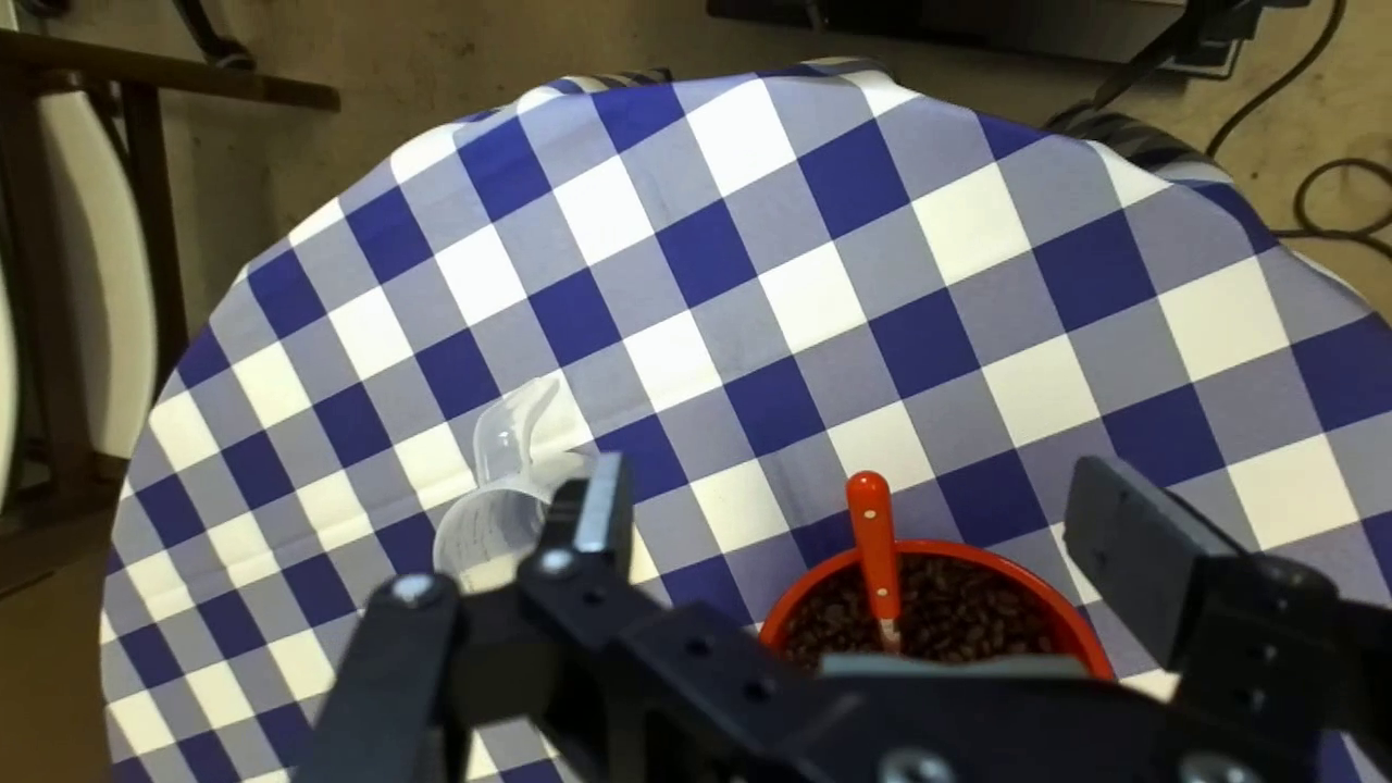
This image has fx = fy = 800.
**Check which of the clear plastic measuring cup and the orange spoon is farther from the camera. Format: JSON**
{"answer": "clear plastic measuring cup"}

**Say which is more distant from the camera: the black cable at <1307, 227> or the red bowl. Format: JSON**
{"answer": "black cable"}

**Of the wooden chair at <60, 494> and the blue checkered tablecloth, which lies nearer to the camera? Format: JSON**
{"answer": "blue checkered tablecloth"}

